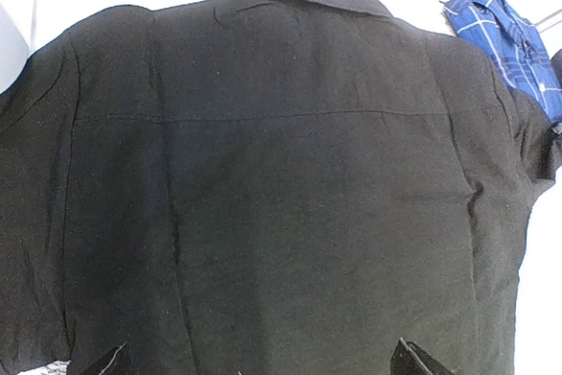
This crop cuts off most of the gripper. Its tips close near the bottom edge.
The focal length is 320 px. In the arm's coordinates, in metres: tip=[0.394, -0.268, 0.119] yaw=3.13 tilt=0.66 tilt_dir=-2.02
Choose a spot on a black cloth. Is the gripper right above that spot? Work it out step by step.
Black cloth: pixel (265, 182)
Where the gripper would land: (211, 310)
Error right in the picture ≈ 0.036 m
Error up in the picture ≈ 0.083 m
Picture right, in the arm's axes = (cos(yaw), sin(yaw)) = (cos(3.13), sin(3.13)) = (-1.000, 0.012)
Picture up, in the arm's axes = (-sin(yaw), cos(yaw)) = (-0.012, -1.000)
Move = error right × picture right + error up × picture up = 0.036 × (-1.000, 0.012) + 0.083 × (-0.012, -1.000) = (-0.037, -0.083) m
New position = tip + move = (0.394, -0.268) + (-0.037, -0.083) = (0.357, -0.351) m
Length of the move = √((-0.037)² + (-0.083)²) = 0.091 m
Lined up (within 0.02 m)? 0.091 ≥ 0.02, so no
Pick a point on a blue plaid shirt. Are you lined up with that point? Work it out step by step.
Blue plaid shirt: pixel (481, 19)
Where the gripper would land: (211, 310)
Error right in the picture ≈ 0.306 m
Error up in the picture ≈ 0.298 m
Picture right, in the arm's axes = (cos(yaw), sin(yaw)) = (cos(3.13), sin(3.13)) = (-1.000, 0.012)
Picture up, in the arm's axes = (-sin(yaw), cos(yaw)) = (-0.012, -1.000)
Move = error right × picture right + error up × picture up = 0.306 × (-1.000, 0.012) + 0.298 × (-0.012, -1.000) = (-0.310, -0.294) m
New position = tip + move = (0.394, -0.268) + (-0.310, -0.294) = (0.084, -0.562) m
Length of the move = √((-0.310)² + (-0.294)²) = 0.427 m
Lined up (within 0.02 m)? 0.427 ≥ 0.02, so no
